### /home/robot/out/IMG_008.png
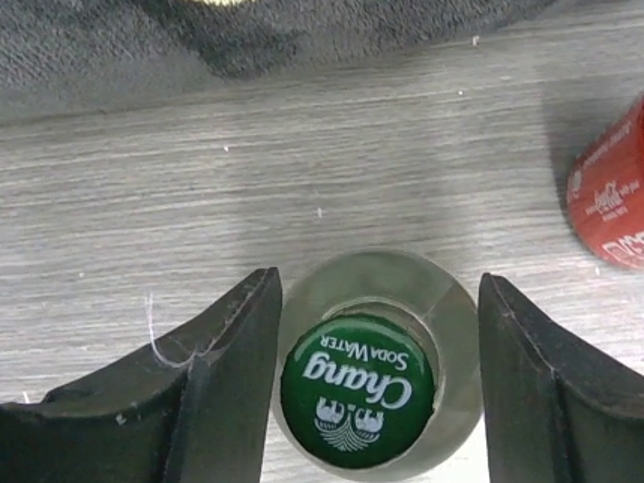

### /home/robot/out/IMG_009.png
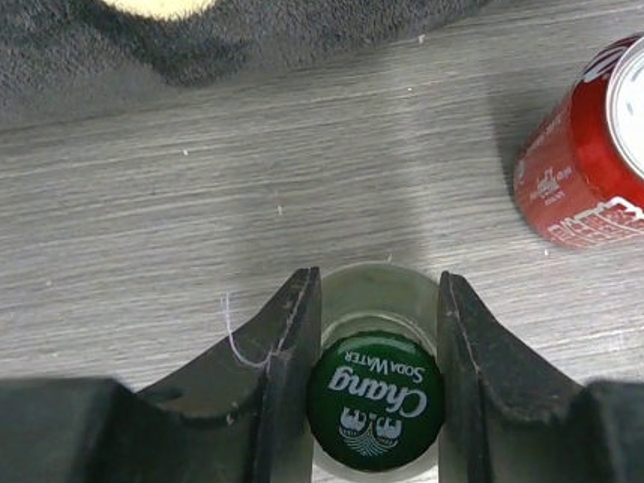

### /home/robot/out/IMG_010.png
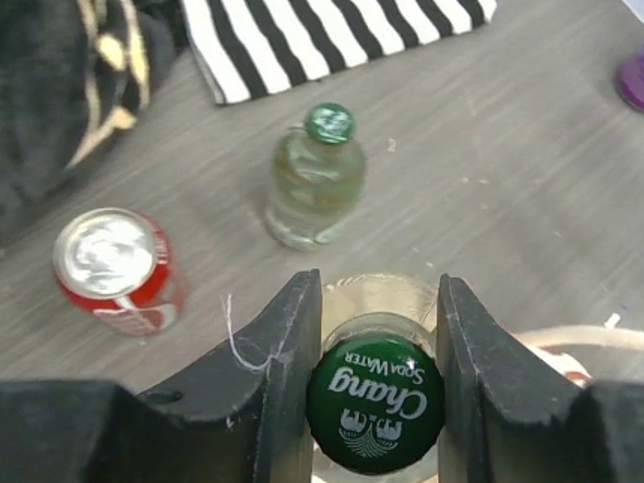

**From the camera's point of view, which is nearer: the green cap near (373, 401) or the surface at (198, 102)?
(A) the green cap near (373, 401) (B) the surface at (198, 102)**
(A)

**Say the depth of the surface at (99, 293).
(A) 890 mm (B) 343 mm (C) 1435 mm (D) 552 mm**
(B)

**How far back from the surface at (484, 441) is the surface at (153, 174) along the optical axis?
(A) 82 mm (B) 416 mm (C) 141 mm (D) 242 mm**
(B)

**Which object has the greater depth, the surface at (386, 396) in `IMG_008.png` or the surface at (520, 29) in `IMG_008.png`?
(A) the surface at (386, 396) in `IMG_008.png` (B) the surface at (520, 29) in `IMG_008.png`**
(B)

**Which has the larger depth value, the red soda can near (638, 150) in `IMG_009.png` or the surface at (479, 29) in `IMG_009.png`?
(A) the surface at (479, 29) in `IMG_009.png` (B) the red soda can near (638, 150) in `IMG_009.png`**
(A)

